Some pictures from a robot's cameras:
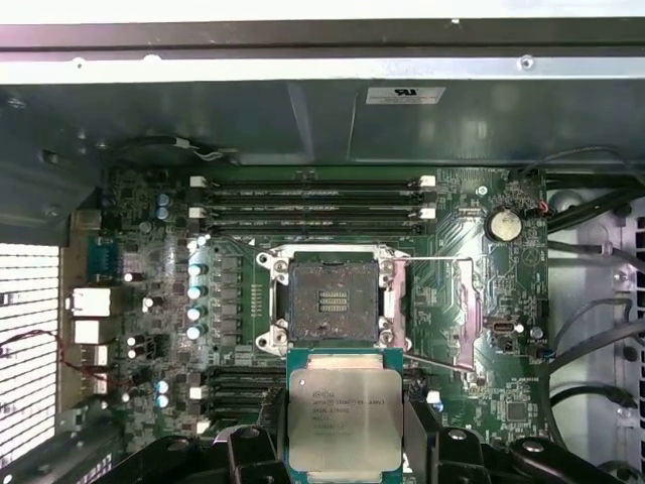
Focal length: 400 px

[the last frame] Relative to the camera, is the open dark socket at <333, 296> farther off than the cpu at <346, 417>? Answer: yes
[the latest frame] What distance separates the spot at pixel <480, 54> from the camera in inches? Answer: 4.7
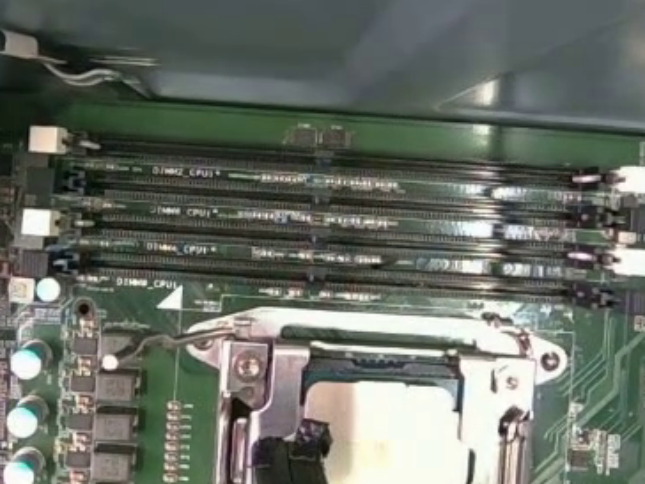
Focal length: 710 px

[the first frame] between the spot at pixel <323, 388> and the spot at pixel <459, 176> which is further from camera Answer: spot at pixel <459, 176>
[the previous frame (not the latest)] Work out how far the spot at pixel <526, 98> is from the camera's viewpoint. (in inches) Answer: 6.2
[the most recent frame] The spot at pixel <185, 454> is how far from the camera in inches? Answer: 7.5
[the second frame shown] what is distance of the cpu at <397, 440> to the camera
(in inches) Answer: 7.5
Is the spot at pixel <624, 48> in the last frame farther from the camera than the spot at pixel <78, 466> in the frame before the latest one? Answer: no
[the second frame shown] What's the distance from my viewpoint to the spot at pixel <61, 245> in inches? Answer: 6.7
